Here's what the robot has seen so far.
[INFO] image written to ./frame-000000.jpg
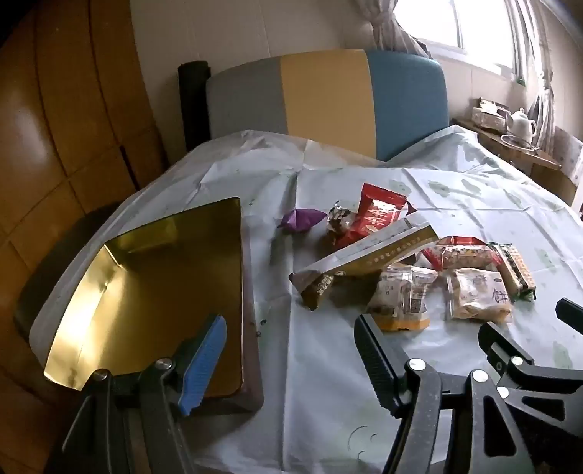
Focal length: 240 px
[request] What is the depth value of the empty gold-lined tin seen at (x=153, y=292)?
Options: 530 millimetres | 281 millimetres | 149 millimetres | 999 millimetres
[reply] 281 millimetres
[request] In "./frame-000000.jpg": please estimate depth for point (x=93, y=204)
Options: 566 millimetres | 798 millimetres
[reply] 798 millimetres
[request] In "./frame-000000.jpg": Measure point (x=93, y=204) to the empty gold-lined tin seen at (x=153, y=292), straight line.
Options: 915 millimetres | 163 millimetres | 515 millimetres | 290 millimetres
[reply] 915 millimetres
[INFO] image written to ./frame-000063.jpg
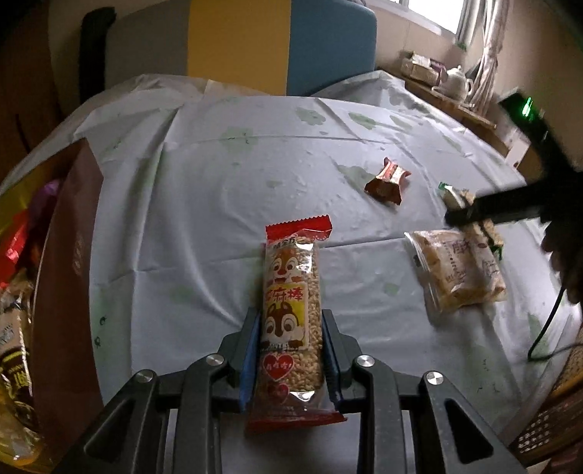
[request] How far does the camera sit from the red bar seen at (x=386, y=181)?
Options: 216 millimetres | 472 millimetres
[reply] 216 millimetres
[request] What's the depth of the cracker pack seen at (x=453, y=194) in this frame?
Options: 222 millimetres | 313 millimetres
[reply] 222 millimetres
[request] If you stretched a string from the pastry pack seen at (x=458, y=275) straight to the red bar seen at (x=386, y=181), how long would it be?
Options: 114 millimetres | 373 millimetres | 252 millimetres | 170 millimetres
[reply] 114 millimetres
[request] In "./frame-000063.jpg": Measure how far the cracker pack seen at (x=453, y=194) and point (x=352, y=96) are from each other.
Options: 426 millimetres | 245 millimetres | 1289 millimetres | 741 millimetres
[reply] 741 millimetres
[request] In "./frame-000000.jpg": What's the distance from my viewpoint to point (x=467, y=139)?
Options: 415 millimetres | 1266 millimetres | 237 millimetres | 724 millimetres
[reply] 724 millimetres
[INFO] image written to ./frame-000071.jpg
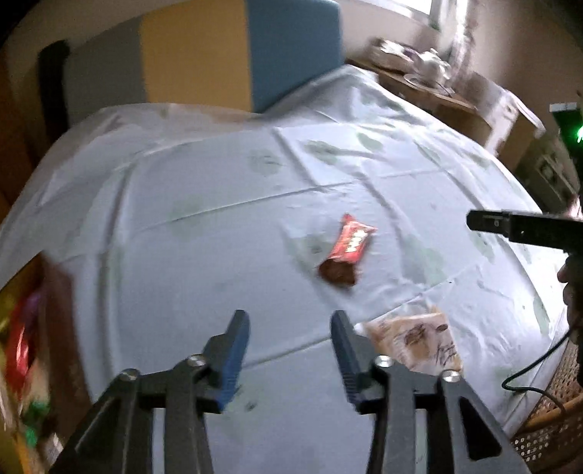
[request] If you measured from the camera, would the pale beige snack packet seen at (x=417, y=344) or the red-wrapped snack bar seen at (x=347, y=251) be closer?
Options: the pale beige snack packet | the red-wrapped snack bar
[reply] the pale beige snack packet
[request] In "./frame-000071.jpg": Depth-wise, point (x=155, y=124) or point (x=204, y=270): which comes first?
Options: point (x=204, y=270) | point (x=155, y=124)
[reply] point (x=204, y=270)
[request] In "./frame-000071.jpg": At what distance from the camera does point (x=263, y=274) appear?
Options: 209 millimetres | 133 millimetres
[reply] 209 millimetres
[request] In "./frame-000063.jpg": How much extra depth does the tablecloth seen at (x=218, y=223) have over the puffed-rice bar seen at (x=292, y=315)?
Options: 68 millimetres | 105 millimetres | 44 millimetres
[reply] 68 millimetres
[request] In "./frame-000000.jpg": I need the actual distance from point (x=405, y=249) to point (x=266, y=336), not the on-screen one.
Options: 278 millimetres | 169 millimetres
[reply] 169 millimetres
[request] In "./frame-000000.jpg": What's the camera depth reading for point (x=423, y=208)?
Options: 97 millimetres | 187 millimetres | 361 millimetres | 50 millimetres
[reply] 361 millimetres
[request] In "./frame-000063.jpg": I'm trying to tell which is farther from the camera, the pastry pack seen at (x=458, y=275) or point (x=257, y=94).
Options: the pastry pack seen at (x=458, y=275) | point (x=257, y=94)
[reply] point (x=257, y=94)
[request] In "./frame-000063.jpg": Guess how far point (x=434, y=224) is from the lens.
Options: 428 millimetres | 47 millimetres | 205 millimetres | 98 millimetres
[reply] 205 millimetres
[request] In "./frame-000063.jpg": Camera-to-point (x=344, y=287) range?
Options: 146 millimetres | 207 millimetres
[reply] 146 millimetres
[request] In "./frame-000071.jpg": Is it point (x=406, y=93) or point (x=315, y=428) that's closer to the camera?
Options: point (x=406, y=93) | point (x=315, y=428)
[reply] point (x=315, y=428)
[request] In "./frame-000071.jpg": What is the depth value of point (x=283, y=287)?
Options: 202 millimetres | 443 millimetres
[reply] 202 millimetres
